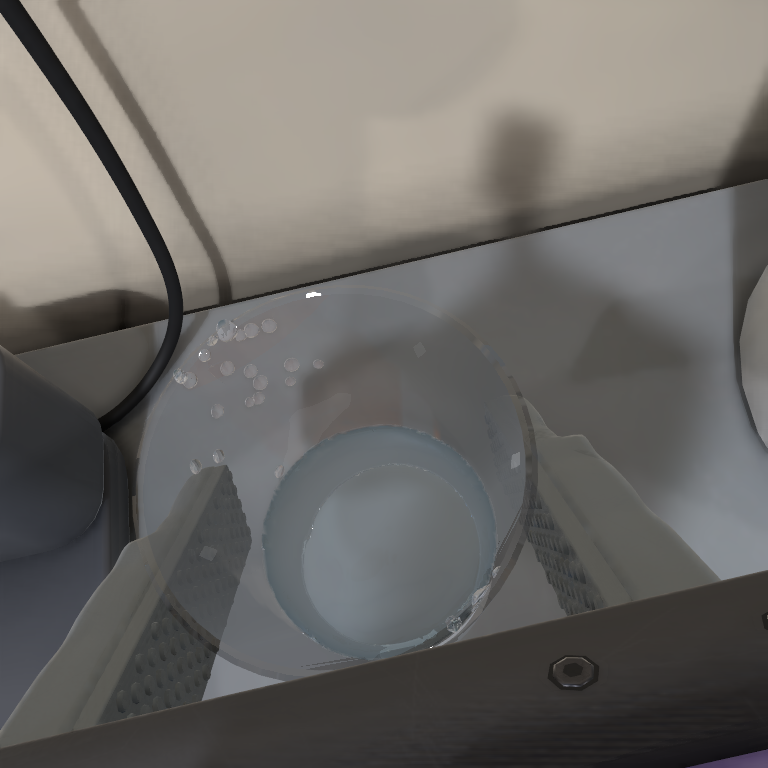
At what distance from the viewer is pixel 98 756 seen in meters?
0.07

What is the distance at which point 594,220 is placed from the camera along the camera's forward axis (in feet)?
0.99

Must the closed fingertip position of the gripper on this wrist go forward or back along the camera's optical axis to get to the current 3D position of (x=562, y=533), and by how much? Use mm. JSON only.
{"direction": "back", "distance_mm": 75}

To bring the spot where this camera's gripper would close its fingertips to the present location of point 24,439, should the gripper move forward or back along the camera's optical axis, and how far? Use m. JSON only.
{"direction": "forward", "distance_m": 0.026}

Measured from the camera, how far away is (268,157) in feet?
0.84

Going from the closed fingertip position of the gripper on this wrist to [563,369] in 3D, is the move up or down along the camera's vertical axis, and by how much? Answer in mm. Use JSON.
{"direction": "up", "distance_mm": 30}

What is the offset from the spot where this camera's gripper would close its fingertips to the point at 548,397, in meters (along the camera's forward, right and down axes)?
(0.087, 0.071, -0.019)

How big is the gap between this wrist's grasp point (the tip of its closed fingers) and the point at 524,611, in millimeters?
96

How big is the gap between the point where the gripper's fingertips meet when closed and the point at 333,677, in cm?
11.3

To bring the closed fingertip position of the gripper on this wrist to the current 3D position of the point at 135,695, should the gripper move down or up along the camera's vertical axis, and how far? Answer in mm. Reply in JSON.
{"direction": "down", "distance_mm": 23}

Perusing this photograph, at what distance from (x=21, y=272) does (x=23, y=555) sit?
0.395 ft

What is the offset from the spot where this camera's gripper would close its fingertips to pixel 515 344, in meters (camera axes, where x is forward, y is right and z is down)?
(0.098, 0.060, -0.040)

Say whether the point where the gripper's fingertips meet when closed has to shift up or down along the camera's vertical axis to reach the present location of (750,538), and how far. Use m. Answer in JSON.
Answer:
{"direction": "down", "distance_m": 0.031}

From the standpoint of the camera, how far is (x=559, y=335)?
0.923 ft

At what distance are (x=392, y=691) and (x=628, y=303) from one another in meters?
0.25

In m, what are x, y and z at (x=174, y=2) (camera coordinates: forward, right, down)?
(0.198, -0.061, -0.111)

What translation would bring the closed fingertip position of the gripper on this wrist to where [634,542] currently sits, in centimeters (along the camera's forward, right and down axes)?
(-8.4, 4.2, -0.1)

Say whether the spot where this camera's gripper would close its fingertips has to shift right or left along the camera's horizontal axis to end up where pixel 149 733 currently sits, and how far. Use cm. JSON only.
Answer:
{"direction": "left", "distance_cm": 1.9}

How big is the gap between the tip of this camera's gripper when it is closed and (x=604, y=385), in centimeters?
12.9
